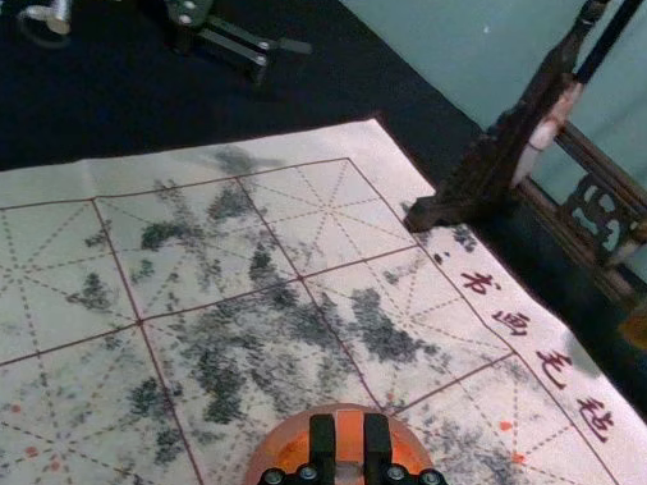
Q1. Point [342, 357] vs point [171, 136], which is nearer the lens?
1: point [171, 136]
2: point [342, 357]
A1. 2

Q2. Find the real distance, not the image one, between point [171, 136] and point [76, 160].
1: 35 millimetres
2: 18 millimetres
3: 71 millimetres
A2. 3

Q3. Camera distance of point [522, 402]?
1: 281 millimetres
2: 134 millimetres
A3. 1

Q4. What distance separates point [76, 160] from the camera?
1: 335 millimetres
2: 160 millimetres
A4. 1

